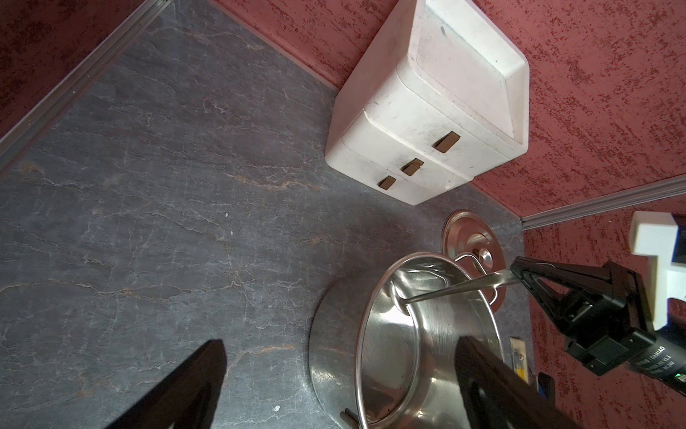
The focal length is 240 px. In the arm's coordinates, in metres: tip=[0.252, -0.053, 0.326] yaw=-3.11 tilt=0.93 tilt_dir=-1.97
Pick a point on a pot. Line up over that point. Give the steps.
Pot: at (334, 353)
Where the gripper would land: (236, 319)
Offset right in the image ≈ 0.110 m
Offset up in the image ≈ -0.037 m
Image right, in the arm's axes = (cos(yaw), sin(yaw)) = (cos(-3.11), sin(-3.11)) = (-1.000, -0.032)
Image up, in the arm's axes = (-sin(yaw), cos(yaw)) = (0.032, -1.000)
Move = offset right * image right + offset up * image up = 0.110 * (-1.000, -0.032) + (-0.037) * (0.032, -1.000) = (-0.111, 0.033) m
Target = tip + move = (0.252, -0.053) + (-0.111, 0.033) = (0.141, -0.020) m
Distance to move = sqrt((-0.111)^2 + 0.033^2) = 0.116 m
Lined up already (within 0.02 m)? 0.116 >= 0.02, so no
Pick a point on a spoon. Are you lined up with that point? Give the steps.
Spoon: at (456, 288)
Where the gripper would land: (236, 319)
Offset right in the image ≈ 0.288 m
Offset up in the image ≈ 0.039 m
Image right, in the arm's axes = (cos(yaw), sin(yaw)) = (cos(-3.11), sin(-3.11)) = (-1.000, -0.032)
Image up, in the arm's axes = (-sin(yaw), cos(yaw)) = (0.032, -1.000)
Move = offset right * image right + offset up * image up = 0.288 * (-1.000, -0.032) + 0.039 * (0.032, -1.000) = (-0.287, -0.048) m
Target = tip + move = (0.252, -0.053) + (-0.287, -0.048) = (-0.035, -0.101) m
Distance to move = sqrt((-0.287)^2 + (-0.048)^2) = 0.291 m
Lined up (within 0.02 m)? 0.291 >= 0.02, so no
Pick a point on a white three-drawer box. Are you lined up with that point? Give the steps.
White three-drawer box: at (427, 122)
Where the gripper would land: (236, 319)
Offset right in the image ≈ 0.210 m
Offset up in the image ≈ 0.261 m
Image right, in the arm's axes = (cos(yaw), sin(yaw)) = (cos(-3.11), sin(-3.11)) = (-1.000, -0.032)
Image up, in the arm's axes = (-sin(yaw), cos(yaw)) = (0.032, -1.000)
Move = offset right * image right + offset up * image up = 0.210 * (-1.000, -0.032) + 0.261 * (0.032, -1.000) = (-0.202, -0.268) m
Target = tip + move = (0.252, -0.053) + (-0.202, -0.268) = (0.050, -0.321) m
Distance to move = sqrt((-0.202)^2 + (-0.268)^2) = 0.336 m
Lined up (within 0.02 m)? 0.336 >= 0.02, so no
